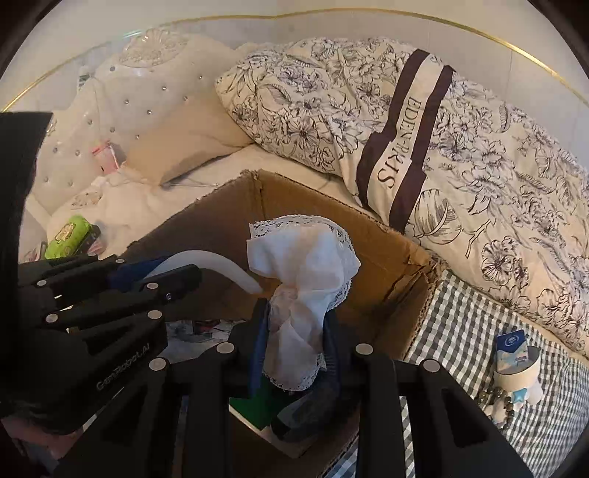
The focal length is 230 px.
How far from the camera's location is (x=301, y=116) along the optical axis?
1.383 feet

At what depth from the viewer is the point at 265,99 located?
0.478m

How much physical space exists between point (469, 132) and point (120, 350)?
2.156 feet

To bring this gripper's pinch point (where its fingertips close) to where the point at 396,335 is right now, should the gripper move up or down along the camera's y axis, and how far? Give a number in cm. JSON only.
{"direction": "down", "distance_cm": 3.3}

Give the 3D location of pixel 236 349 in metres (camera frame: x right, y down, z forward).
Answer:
(-0.021, 0.038, 0.077)

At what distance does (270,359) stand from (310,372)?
0.076 ft

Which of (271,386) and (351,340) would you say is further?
(271,386)

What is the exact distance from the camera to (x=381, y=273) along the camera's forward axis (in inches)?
8.21

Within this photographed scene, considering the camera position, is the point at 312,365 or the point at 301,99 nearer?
the point at 312,365

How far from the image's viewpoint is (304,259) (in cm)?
11.0

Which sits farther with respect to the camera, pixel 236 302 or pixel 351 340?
pixel 236 302

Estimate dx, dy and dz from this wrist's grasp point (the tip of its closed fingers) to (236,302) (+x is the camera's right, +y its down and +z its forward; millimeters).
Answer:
(-79, 37, 162)

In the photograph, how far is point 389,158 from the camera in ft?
1.116

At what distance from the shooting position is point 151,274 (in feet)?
0.440

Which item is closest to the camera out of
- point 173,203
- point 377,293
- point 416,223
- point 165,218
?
point 377,293

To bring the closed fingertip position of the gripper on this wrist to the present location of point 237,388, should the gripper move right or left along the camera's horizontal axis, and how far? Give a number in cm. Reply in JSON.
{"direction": "left", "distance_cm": 2.0}

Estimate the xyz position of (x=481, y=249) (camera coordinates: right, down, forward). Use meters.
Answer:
(0.290, 0.003, 0.264)

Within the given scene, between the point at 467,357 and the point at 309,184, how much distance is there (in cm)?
45.2

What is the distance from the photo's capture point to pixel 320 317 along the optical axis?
0.340 feet

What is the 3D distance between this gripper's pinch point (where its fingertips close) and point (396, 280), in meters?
0.120

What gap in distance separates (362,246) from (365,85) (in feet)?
1.724

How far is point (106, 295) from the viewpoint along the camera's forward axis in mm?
86

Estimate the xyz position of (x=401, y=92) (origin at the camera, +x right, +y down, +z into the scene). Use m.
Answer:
(0.271, -0.390, 0.427)

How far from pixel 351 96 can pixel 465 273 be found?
508 millimetres

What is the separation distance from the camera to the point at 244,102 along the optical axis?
0.522 metres

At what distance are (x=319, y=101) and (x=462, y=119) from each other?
0.358m

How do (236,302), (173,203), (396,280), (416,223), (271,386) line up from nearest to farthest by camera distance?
(271,386)
(396,280)
(236,302)
(416,223)
(173,203)
